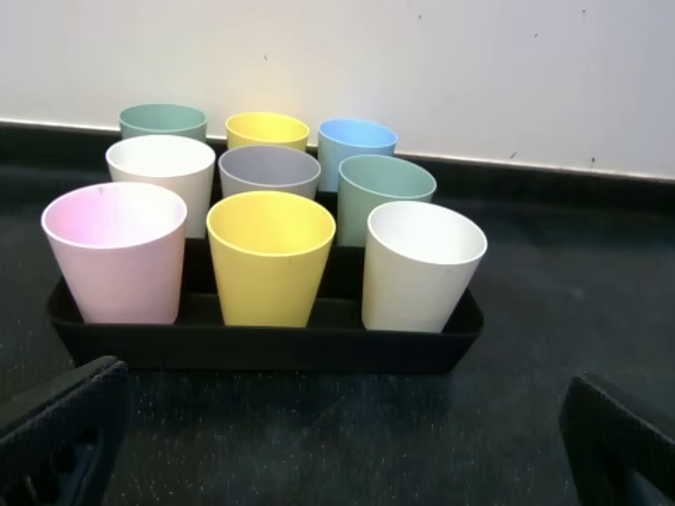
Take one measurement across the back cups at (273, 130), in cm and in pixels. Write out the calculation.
True size: about 7.9 cm
Opposite edges: (226, 129), (308, 132)
Apparent size = sqrt((308 - 226)^2 + (132 - 129)^2) = 82 px
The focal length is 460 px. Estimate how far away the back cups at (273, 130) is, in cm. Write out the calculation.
Distance = focal length * true size / apparent size = 460 * 7.9 / 82 = 44.3 cm
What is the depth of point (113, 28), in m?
0.426
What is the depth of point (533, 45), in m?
0.452
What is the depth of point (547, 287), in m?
0.410
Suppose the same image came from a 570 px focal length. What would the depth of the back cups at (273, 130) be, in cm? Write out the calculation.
Distance = focal length * true size / apparent size = 570 * 7.9 / 82 = 54.9 cm
